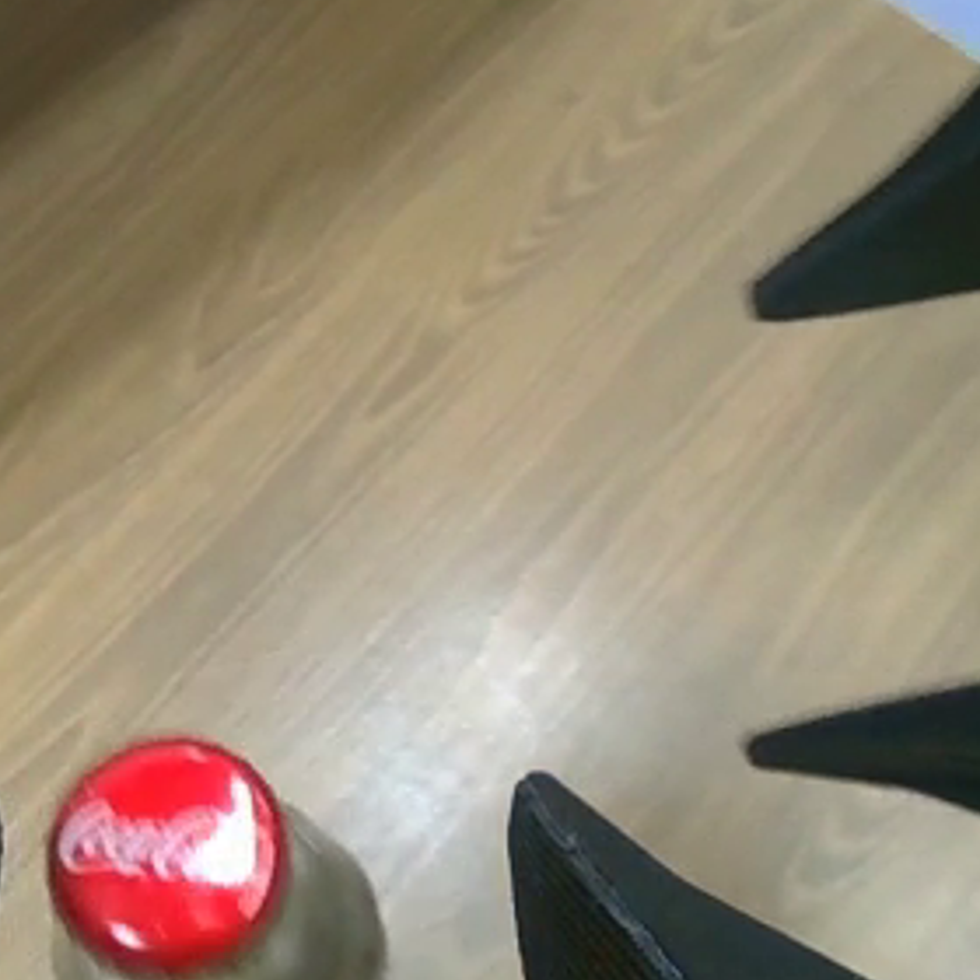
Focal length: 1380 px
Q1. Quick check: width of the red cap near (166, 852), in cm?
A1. 2.5 cm

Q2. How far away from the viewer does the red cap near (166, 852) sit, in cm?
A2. 15.0 cm

